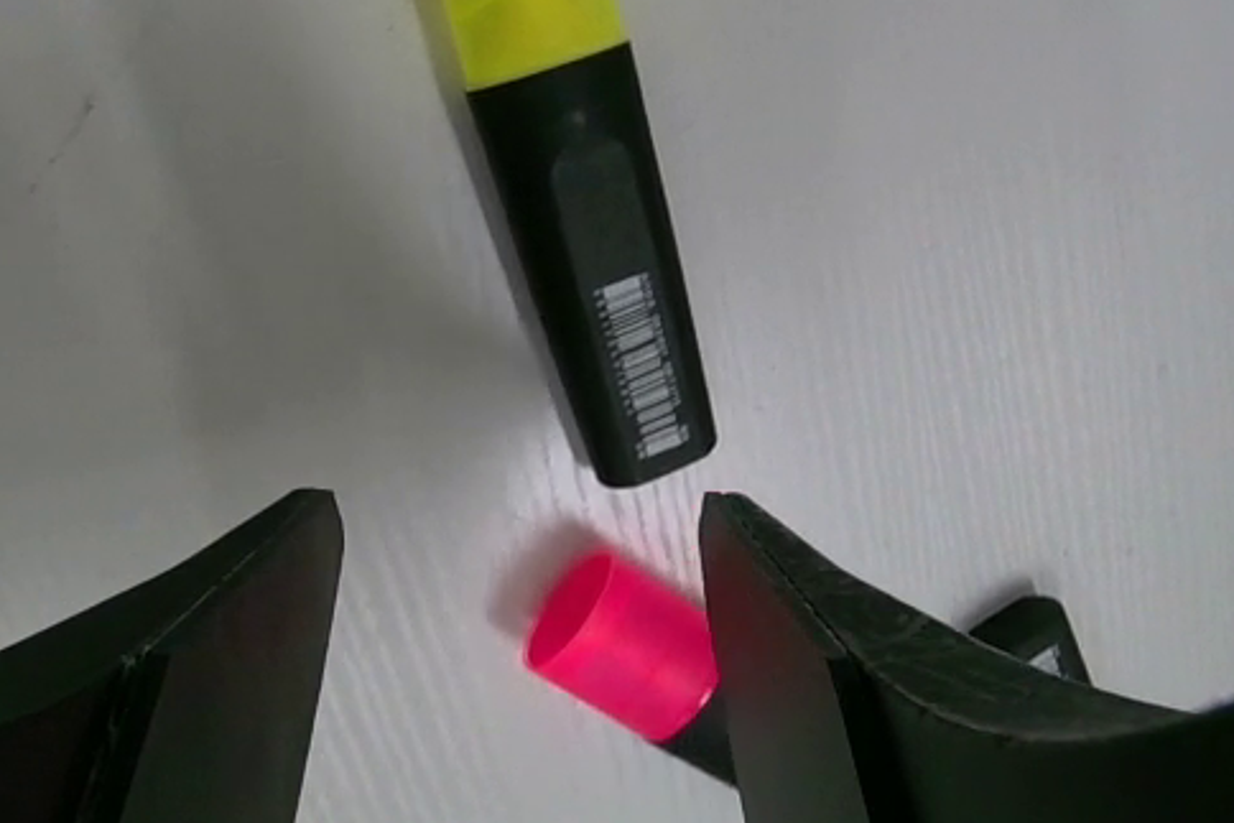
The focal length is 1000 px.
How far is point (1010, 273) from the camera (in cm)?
20.4
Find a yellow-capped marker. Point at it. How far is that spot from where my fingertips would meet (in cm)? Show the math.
Where the fingertips would meet: pixel (516, 510), depth ~ 14.9 cm
Yellow-capped marker: pixel (562, 159), depth ~ 15.6 cm
Forward = object depth - fingertip depth = 15.6 - 14.9 = 0.7 cm
Right of the fingertips ~ 0.7 cm
Down from the fingertips ~ -5.4 cm
Straight-line distance = sqrt(forward**2 + right**2 + down**2) = sqrt(0.7**2 + 0.7**2 + (-5.4)**2) = 5.5 cm
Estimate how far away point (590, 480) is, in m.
0.187
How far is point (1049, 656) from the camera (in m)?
0.222
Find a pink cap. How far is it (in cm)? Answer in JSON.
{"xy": [623, 645], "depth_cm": 18.0}
